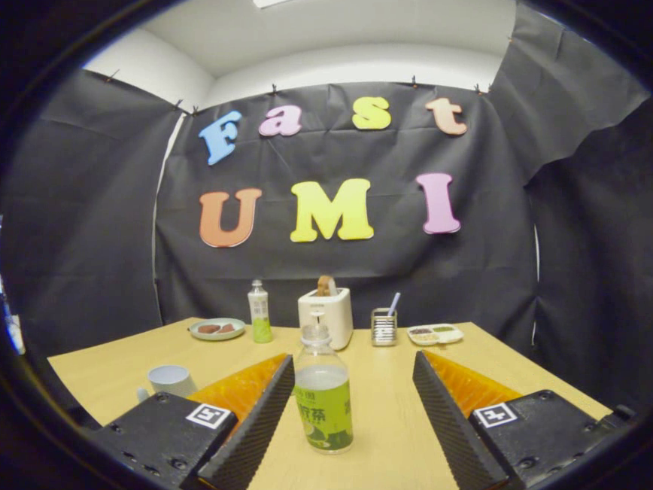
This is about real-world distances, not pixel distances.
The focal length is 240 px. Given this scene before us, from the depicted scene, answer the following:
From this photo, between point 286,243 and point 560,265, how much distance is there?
3.448 feet

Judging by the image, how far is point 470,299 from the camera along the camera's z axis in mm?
794

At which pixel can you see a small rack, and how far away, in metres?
[384,327], 0.638 metres

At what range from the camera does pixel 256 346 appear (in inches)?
23.87

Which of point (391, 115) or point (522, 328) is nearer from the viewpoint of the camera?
point (522, 328)

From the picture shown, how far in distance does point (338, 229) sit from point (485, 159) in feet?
2.436

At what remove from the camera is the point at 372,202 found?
0.933 meters

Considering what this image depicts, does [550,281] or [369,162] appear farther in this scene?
[369,162]

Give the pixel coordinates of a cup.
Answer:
[171,379]

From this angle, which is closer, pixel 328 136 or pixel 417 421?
pixel 417 421

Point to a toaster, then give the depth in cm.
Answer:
(326, 316), 60.4 cm

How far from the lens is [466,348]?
1.570ft

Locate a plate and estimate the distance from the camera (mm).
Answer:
[217,329], 707 mm

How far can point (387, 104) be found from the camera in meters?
0.998

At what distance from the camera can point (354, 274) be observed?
89.1 centimetres

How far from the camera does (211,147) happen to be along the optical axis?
3.615 ft

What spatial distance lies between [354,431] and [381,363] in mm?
271

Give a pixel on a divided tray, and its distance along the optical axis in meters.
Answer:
[435, 334], 0.589 meters

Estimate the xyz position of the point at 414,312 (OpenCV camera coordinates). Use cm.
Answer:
(32.9, 29.2, 83.8)

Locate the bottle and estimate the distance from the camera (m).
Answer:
[322,393], 0.184 m

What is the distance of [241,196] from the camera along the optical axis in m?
1.013

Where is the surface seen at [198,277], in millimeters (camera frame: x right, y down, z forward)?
(-575, 153, 960)

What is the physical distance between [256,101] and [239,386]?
1510 mm
